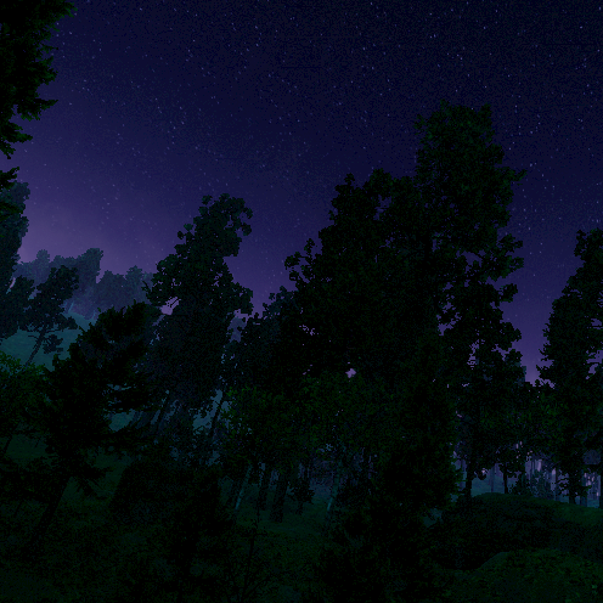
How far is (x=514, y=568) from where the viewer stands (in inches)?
787

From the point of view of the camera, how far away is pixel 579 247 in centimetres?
4624

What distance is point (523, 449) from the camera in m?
44.8

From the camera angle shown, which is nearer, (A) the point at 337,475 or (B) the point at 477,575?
(B) the point at 477,575

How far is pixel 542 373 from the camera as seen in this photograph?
54116mm

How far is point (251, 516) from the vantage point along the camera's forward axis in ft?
133

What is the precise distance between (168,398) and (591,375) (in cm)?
6319

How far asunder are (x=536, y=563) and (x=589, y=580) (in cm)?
247

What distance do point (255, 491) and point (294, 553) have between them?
4569cm

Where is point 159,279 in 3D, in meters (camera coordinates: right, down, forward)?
(-25.54, -3.81, 69.82)

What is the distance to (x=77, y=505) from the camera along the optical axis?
32.8 meters

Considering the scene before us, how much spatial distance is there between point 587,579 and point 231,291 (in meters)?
67.1

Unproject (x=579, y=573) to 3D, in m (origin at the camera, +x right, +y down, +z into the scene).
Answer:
(13.11, 12.90, 18.02)

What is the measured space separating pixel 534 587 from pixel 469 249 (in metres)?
32.9

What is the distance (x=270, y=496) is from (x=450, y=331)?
45347 mm

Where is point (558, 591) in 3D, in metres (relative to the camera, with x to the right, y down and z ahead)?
(12.02, 13.63, 17.81)

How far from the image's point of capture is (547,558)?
19581mm

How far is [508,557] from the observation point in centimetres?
2123

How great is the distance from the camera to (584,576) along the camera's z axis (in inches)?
698

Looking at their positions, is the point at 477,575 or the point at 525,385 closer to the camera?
the point at 477,575
